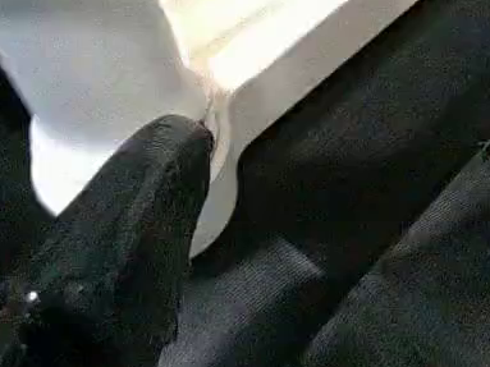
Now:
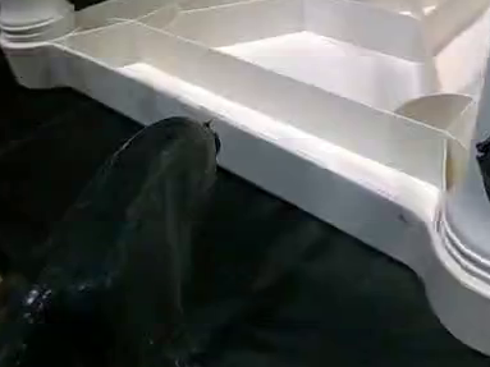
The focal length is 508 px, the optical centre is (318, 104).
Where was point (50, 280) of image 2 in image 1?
on the gripper
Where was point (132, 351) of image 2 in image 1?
on the gripper
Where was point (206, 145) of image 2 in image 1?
on the gripper
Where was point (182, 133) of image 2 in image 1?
on the gripper
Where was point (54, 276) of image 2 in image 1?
on the gripper
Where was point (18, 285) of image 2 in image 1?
on the gripper
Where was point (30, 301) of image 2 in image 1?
on the gripper
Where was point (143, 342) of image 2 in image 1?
on the gripper
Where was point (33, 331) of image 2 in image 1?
on the gripper
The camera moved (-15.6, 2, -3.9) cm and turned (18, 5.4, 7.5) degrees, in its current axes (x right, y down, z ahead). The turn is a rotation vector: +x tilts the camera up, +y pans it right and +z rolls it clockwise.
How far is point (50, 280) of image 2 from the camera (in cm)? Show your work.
Same point in image 1: it moves with the camera, so can't triangulate
Depth ~ 6.9 cm
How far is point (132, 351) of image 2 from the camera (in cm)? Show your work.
Same point in image 1: it moves with the camera, so can't triangulate
Depth ~ 7.2 cm
